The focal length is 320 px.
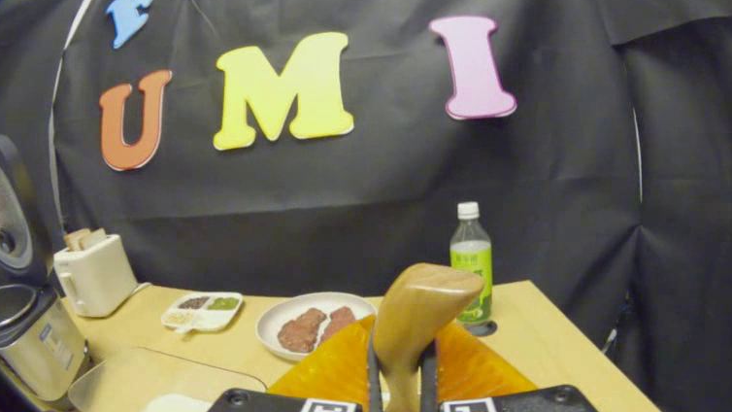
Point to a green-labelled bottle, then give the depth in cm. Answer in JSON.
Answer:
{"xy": [472, 260], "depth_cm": 41.6}

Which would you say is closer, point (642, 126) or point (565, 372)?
point (565, 372)

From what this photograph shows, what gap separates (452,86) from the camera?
63.6 cm

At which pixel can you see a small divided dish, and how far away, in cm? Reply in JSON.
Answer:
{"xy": [202, 310], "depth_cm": 53.7}

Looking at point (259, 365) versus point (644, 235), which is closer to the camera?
point (259, 365)

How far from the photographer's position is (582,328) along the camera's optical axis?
0.696 meters

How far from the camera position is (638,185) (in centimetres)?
60.9

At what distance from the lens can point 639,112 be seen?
55.2 centimetres

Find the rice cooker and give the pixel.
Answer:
(27,328)

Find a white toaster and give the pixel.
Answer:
(93, 273)

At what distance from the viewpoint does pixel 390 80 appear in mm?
662

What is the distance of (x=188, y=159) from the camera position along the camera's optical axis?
0.710m

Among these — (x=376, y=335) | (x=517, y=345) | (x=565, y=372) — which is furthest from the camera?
(x=517, y=345)

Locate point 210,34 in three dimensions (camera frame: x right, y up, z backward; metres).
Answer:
(-0.448, 0.525, -0.673)

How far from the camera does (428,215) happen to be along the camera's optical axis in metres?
0.690

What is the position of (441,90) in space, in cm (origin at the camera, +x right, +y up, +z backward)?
(16.2, 28.7, -64.1)

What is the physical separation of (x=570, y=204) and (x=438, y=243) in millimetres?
349

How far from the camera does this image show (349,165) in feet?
2.256

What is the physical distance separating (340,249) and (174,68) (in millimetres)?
725

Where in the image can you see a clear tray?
[113,382]

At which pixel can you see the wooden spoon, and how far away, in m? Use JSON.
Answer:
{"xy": [414, 324], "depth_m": 0.101}

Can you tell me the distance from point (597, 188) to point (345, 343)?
31.02 inches

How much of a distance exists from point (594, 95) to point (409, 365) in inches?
32.90
